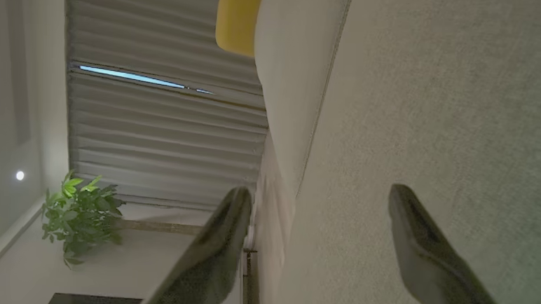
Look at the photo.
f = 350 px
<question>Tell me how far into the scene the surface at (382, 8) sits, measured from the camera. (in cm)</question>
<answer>Roughly 26.4 centimetres.</answer>
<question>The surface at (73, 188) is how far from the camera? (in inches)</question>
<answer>Estimated at 133.2 inches.</answer>
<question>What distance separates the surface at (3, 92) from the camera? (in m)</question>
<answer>Approximately 3.151 metres.</answer>
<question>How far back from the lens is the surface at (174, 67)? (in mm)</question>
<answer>Approximately 3692 millimetres.</answer>
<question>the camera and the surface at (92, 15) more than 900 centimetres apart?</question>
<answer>no</answer>
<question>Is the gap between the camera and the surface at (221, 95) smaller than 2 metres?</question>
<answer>no</answer>
